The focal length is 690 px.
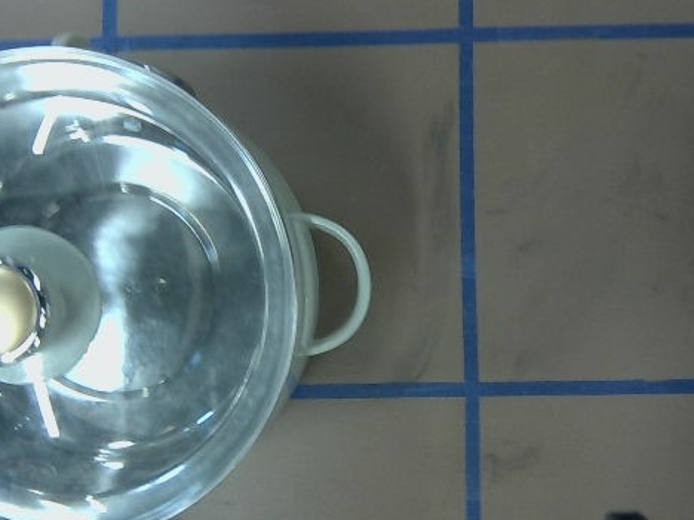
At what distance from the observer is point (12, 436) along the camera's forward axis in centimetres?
38.0

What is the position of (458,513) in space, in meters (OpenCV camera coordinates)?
(0.076, 0.173, 0.463)

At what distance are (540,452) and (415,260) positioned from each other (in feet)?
0.51

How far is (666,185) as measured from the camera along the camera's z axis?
46.0cm

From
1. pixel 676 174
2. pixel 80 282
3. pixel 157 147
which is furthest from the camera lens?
pixel 676 174

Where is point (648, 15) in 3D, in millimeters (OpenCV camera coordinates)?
(201, -163, 460)

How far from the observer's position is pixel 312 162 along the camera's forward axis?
0.46m

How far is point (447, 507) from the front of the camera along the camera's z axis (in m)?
0.46

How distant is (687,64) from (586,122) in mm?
77

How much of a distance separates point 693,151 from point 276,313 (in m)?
0.31

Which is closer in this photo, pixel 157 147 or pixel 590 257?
pixel 157 147

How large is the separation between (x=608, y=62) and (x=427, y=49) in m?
0.12

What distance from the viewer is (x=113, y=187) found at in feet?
1.31

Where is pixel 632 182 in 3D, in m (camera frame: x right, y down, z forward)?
(0.191, -0.052, 0.460)

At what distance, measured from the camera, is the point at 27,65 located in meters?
0.34

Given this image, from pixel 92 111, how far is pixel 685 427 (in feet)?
1.38

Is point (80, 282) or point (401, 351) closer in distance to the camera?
point (80, 282)

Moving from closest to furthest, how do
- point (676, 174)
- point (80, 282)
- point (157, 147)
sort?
point (80, 282) → point (157, 147) → point (676, 174)

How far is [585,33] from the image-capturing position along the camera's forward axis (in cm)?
46.1

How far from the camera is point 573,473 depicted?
1.513ft

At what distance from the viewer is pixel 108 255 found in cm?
40.4

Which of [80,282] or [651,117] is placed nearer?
[80,282]

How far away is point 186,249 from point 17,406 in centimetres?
13.2
